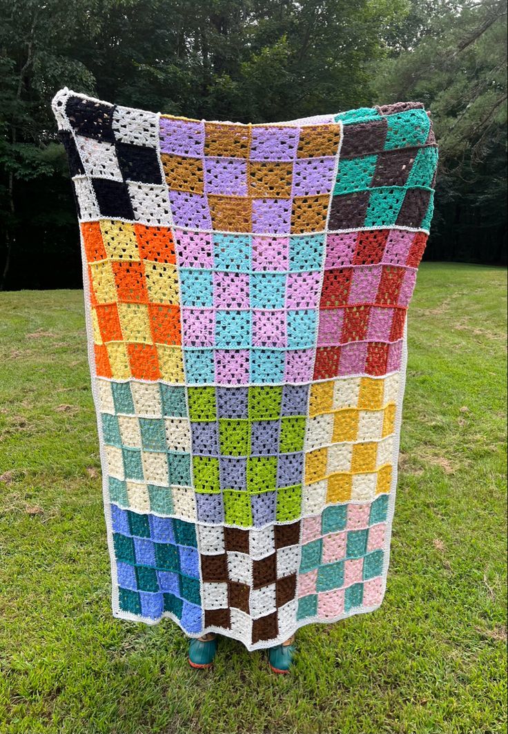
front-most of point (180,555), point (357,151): point (357,151)
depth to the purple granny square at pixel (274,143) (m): 1.34
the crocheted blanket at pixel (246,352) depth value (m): 1.47
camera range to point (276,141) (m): 1.33
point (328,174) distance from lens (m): 1.37
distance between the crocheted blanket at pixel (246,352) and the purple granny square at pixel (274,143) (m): 0.55
